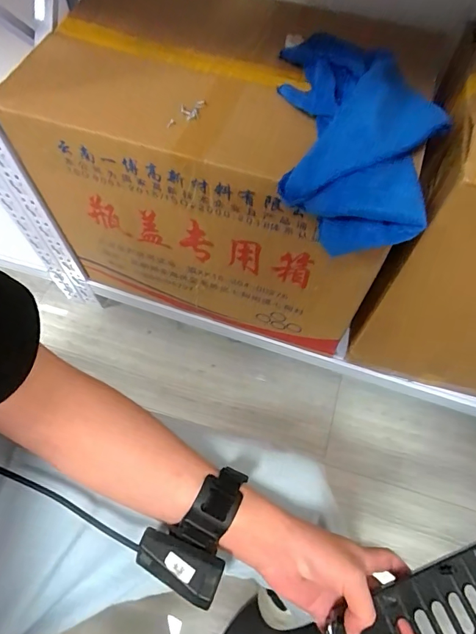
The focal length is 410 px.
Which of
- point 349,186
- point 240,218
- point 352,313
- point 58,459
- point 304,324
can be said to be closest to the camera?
point 58,459

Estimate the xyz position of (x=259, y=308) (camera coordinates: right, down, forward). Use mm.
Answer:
(41, -16, 798)

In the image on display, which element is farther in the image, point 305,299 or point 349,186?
point 305,299

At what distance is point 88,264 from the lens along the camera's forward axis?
89.5 centimetres

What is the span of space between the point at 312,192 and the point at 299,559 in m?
0.371

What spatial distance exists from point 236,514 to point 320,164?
381mm

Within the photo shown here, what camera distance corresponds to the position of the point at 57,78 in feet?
2.126

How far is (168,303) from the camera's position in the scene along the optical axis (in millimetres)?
916

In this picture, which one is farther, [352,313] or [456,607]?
[352,313]

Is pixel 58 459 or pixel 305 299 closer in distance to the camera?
pixel 58 459

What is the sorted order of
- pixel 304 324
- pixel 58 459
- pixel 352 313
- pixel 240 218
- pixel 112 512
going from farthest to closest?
pixel 304 324
pixel 352 313
pixel 240 218
pixel 112 512
pixel 58 459

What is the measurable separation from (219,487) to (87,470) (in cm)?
11.1

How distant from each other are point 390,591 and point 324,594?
64 mm

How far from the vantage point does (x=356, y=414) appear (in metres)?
0.964

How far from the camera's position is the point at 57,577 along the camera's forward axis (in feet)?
1.155

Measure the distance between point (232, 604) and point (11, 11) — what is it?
1112 millimetres

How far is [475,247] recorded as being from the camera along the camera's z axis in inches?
20.38

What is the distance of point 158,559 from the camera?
319mm

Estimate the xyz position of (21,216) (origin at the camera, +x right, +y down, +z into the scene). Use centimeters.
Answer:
(-41.7, -19.4, 79.5)

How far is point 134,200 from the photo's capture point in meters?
0.633

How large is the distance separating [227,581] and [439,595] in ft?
1.770

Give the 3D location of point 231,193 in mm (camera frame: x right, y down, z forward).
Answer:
(-8, -163, 546)

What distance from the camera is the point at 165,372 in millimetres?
999
